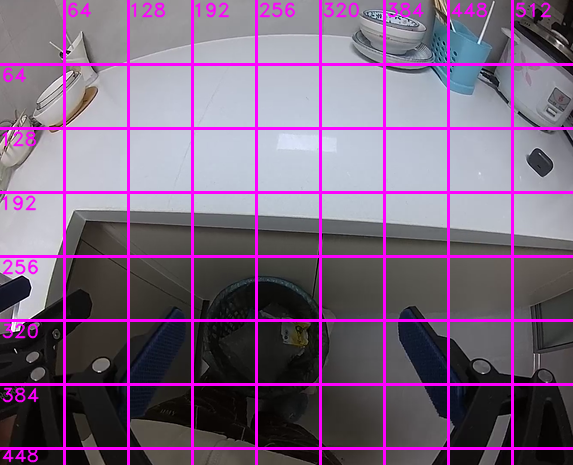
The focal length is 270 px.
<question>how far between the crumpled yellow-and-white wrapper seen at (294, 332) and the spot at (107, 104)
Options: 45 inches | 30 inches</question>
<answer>30 inches</answer>
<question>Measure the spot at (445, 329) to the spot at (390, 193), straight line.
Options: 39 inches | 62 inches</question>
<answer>39 inches</answer>
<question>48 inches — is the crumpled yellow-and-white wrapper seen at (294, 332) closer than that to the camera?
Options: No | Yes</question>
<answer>Yes</answer>
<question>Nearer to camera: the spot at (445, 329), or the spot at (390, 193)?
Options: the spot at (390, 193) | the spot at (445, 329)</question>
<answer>the spot at (390, 193)</answer>
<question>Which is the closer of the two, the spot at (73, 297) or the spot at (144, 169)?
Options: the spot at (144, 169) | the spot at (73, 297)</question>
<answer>the spot at (73, 297)</answer>
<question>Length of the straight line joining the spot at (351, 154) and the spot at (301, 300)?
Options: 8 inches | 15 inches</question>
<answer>15 inches</answer>
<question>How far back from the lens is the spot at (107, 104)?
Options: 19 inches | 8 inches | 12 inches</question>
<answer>19 inches</answer>
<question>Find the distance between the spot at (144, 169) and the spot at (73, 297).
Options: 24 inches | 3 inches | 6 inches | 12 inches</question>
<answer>12 inches</answer>
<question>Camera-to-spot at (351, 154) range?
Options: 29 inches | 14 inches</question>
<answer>14 inches</answer>
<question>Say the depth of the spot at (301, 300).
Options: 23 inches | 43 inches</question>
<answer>23 inches</answer>
